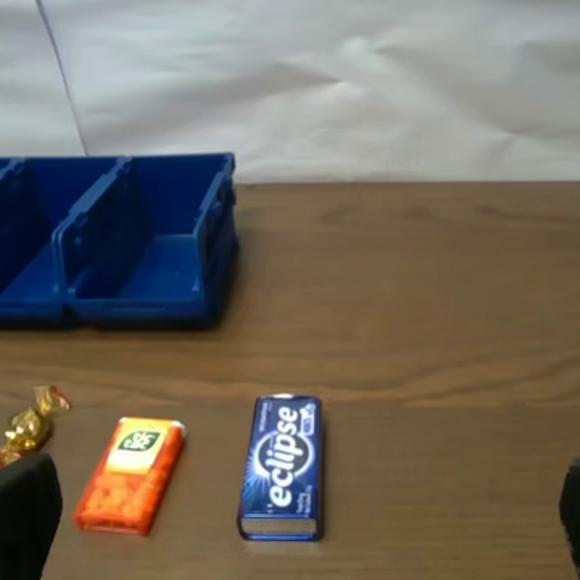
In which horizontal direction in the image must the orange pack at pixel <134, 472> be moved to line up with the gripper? Right.
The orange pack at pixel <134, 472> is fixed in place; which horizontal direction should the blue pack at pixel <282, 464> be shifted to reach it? Left.
